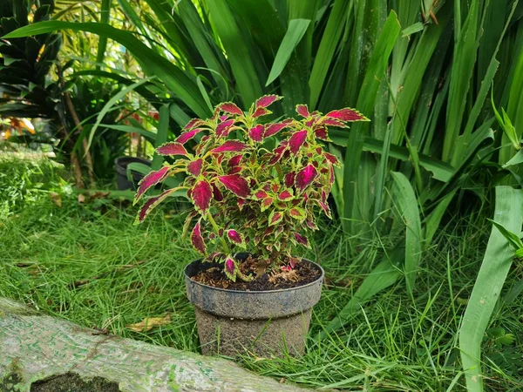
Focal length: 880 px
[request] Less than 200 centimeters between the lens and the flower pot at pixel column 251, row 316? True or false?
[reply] True
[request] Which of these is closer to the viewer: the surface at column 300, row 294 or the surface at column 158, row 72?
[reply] The surface at column 300, row 294
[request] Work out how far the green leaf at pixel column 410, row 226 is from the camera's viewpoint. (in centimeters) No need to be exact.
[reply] Approx. 131 centimeters
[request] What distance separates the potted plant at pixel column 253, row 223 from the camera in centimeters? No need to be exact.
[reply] Approx. 119 centimeters
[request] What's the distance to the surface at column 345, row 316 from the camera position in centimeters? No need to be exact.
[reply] Approx. 128 centimeters
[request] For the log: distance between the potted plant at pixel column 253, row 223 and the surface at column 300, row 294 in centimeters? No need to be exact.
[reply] Approx. 12 centimeters
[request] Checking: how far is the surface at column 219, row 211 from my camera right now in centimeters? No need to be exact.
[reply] Approx. 121 centimeters
